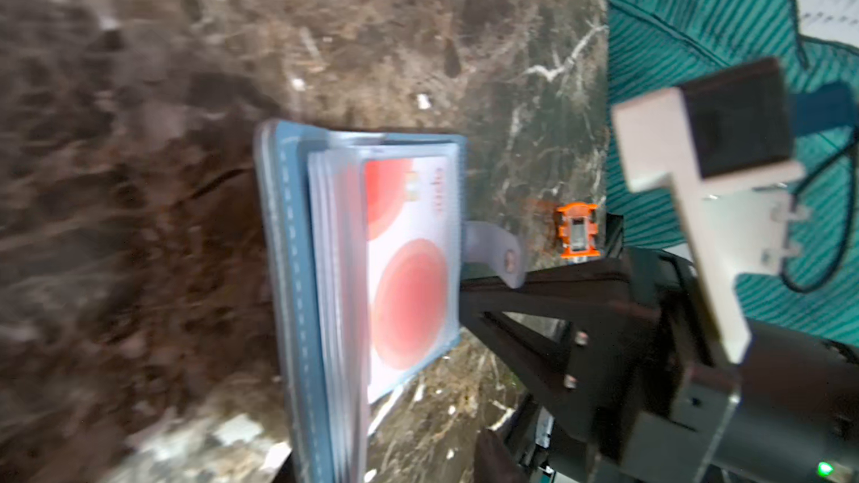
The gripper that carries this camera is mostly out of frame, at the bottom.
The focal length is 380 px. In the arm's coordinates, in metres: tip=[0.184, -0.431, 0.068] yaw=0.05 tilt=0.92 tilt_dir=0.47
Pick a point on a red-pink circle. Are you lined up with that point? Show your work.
Red-pink circle: at (408, 310)
Going straight down, the gripper lands at: (270, 382)
Error right in the image ≈ 0.062 m
Error up in the image ≈ 0.009 m
Image right, in the arm's axes = (cos(yaw), sin(yaw)) = (cos(0.05), sin(0.05)) = (0.999, 0.050)
Image up, in the arm's axes = (-sin(yaw), cos(yaw)) = (-0.050, 0.999)
Move = error right * image right + error up * image up = 0.062 * (0.999, 0.050) + 0.009 * (-0.050, 0.999) = (0.061, 0.012) m
Goal = tip + move = (0.184, -0.431) + (0.061, 0.012) = (0.245, -0.419) m
Length of the move = sqrt(0.061^2 + 0.012^2) = 0.062 m
Lined up (within 0.02 m)? 0.062 >= 0.02, so no
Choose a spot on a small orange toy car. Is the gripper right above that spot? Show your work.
Small orange toy car: at (574, 218)
Going straight down, the gripper lands at: (270, 382)
Error right in the image ≈ 0.266 m
Error up in the image ≈ 0.031 m
Image right, in the arm's axes = (cos(yaw), sin(yaw)) = (cos(0.05), sin(0.05)) = (0.999, 0.050)
Image up, in the arm's axes = (-sin(yaw), cos(yaw)) = (-0.050, 0.999)
Move = error right * image right + error up * image up = 0.266 * (0.999, 0.050) + 0.031 * (-0.050, 0.999) = (0.264, 0.044) m
Goal = tip + move = (0.184, -0.431) + (0.264, 0.044) = (0.448, -0.387) m
Length of the move = sqrt(0.264^2 + 0.044^2) = 0.268 m
Lined up (within 0.02 m)? 0.268 >= 0.02, so no
